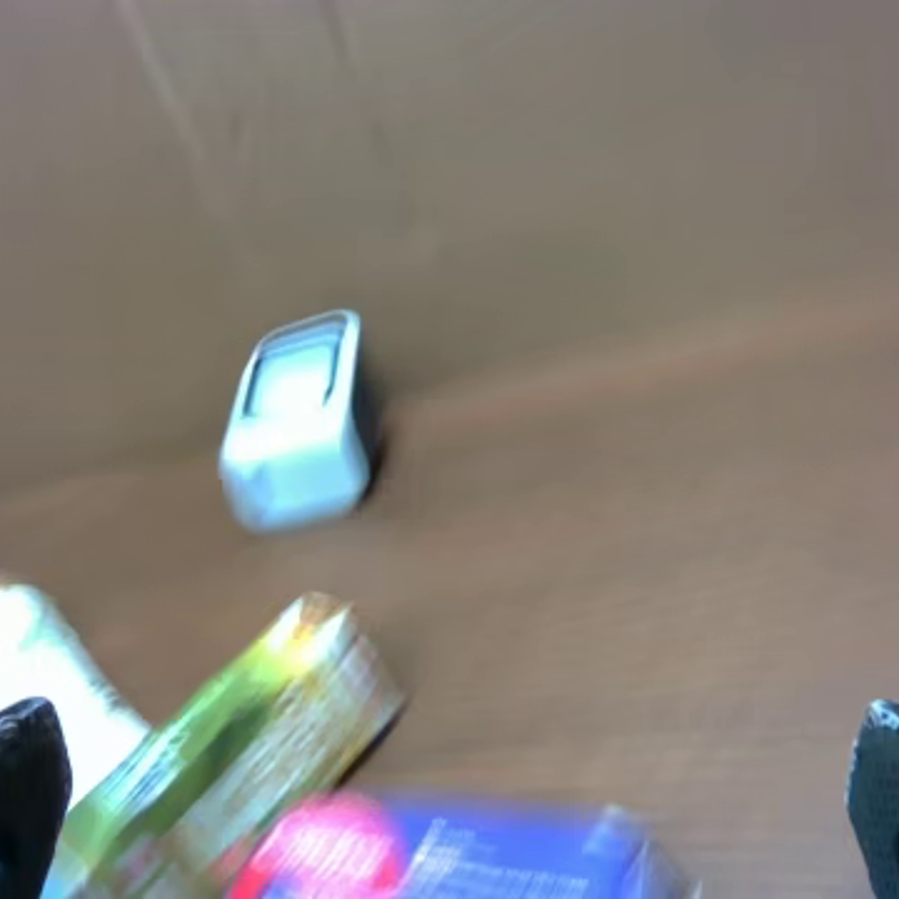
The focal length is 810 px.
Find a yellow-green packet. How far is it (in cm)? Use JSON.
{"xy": [270, 732], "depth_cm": 30.4}
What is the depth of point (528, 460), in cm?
49.8
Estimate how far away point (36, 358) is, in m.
0.722
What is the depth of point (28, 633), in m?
0.457
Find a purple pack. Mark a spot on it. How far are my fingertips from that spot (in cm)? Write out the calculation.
Where the fingertips would meet: pixel (452, 743), depth ≈ 9.5 cm
Purple pack: pixel (358, 847), depth ≈ 22.7 cm
Forward = object depth - fingertip depth = 22.7 - 9.5 = 13.2 cm
Right of the fingertips ≈ -2.7 cm
Down from the fingertips ≈ 7.9 cm
Total distance = √(forward² + right² + down²) = √(13.2² + (-2.7)² + 7.9²) = 15.6 cm
